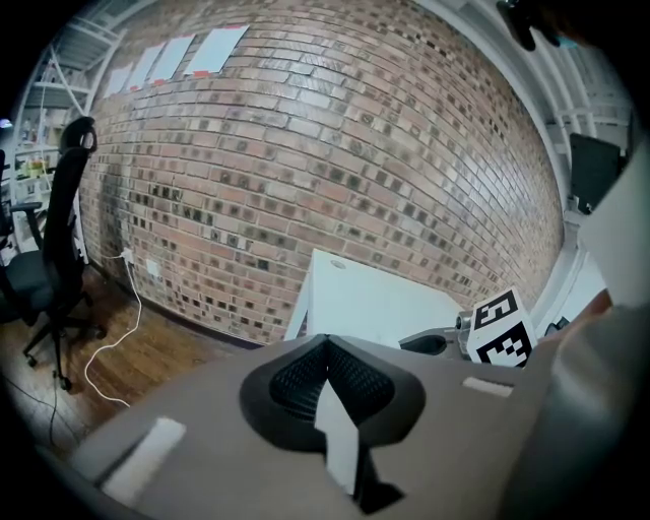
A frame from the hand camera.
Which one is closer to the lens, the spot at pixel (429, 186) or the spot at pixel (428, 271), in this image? The spot at pixel (429, 186).
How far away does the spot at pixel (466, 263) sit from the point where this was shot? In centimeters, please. Roughly 68.9 centimeters.
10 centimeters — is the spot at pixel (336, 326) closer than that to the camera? Nope.
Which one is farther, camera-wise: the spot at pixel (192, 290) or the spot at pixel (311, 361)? The spot at pixel (192, 290).
